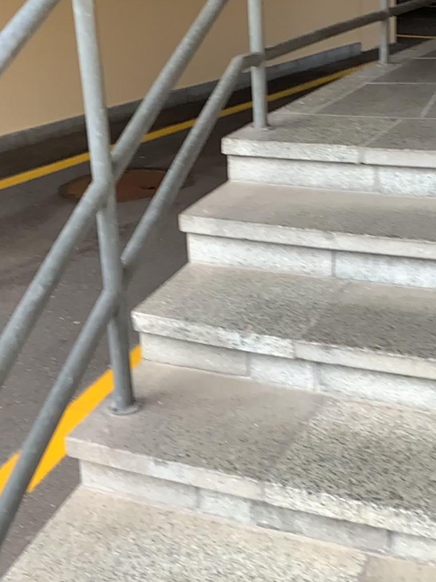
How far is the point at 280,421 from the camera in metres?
2.02

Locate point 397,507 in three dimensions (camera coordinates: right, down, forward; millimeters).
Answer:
(338, 406, 1758)

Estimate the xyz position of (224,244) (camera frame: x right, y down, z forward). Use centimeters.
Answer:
(2, -12, 245)

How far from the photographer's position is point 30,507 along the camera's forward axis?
1.97 meters

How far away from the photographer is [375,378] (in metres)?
2.05

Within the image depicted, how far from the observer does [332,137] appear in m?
2.60

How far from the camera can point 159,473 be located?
1973 millimetres

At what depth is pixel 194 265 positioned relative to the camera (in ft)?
7.98

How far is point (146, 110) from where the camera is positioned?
2.05 meters

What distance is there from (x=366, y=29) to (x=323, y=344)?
78.0 inches

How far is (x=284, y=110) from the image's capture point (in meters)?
2.91

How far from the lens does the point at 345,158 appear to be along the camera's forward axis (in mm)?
2529

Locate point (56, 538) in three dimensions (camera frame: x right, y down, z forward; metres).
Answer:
(-0.33, 0.50, 1.98)

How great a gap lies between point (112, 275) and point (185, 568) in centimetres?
61
